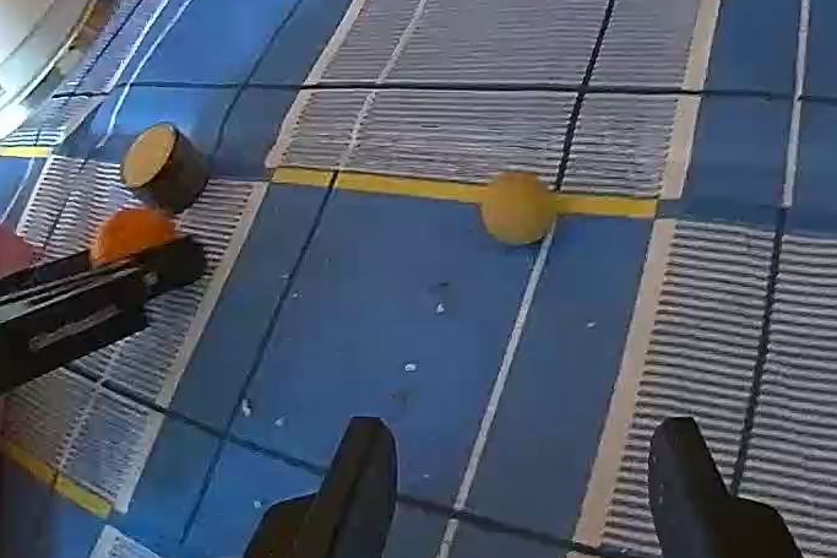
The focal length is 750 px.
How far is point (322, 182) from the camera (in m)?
0.297
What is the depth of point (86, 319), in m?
0.196
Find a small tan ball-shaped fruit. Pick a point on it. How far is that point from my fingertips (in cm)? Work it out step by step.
Where the fingertips would meet: pixel (527, 443), depth ~ 12.9 cm
Small tan ball-shaped fruit: pixel (520, 211), depth ~ 24.2 cm
Ahead = object depth - fingertip depth = 24.2 - 12.9 = 11.3 cm
Right of the fingertips ~ -0.1 cm
Down from the fingertips ~ -4.4 cm
Straight-line distance = sqrt(ahead**2 + right**2 + down**2) = sqrt(11.3**2 + (-0.1)**2 + (-4.4)**2) = 12.1 cm
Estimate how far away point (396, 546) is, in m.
0.209
